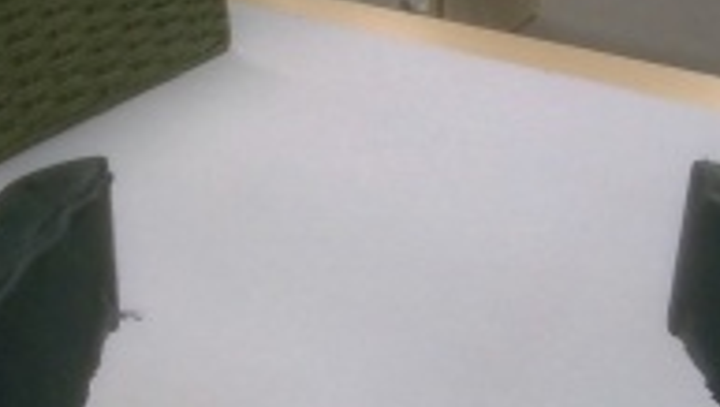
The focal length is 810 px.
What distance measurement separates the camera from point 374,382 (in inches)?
11.82

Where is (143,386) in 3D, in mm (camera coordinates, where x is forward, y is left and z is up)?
(299, 80, -67)

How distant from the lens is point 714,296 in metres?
0.10

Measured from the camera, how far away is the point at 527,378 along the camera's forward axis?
0.30 metres

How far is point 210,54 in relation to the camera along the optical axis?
54.6 cm

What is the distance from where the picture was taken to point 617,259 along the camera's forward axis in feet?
1.18

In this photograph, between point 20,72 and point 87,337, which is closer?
point 87,337

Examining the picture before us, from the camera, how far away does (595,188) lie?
0.41 metres

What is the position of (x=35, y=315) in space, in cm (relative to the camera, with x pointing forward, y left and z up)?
(7.5, 3.0, -1.0)

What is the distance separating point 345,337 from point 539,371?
0.07 meters

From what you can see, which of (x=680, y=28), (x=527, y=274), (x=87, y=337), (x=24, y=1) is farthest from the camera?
(x=680, y=28)

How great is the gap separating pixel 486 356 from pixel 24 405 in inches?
9.96

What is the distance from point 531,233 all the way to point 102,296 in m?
0.30

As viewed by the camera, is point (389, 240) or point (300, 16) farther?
point (300, 16)

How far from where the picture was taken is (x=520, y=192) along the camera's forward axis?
0.41m

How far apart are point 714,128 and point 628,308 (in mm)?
173

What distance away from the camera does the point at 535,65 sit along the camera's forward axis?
58.5 cm

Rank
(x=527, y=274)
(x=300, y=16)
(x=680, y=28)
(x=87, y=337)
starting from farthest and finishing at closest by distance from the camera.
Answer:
(x=680, y=28) → (x=300, y=16) → (x=527, y=274) → (x=87, y=337)

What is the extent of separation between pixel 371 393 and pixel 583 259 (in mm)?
121

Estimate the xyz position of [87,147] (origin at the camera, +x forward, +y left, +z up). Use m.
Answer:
(0.447, 0.153, 0.031)

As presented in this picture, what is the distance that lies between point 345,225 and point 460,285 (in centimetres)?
6.5

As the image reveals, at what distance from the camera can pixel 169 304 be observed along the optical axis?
337 millimetres

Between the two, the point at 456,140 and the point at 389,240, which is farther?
the point at 456,140
